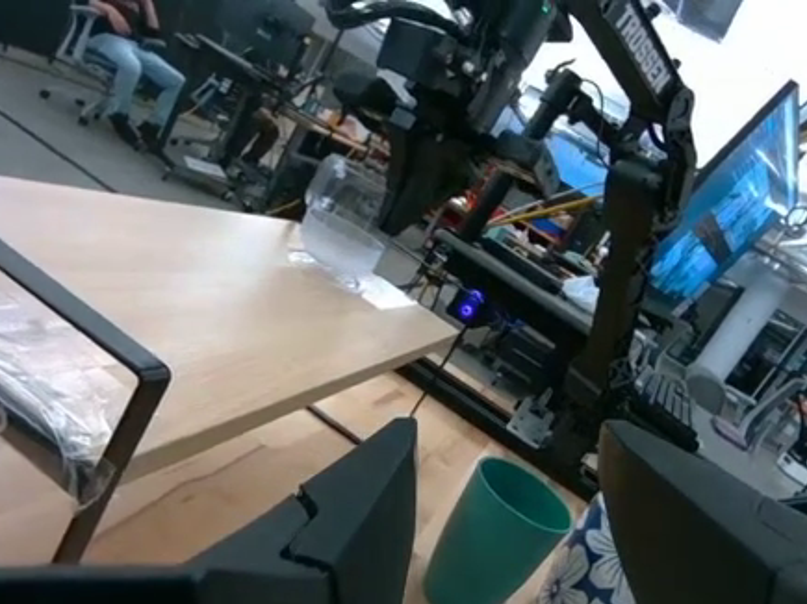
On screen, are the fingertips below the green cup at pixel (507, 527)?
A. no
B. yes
A. no
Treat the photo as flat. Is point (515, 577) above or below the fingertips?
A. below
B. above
A. below
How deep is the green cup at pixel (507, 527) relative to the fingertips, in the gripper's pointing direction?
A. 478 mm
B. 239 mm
B. 239 mm
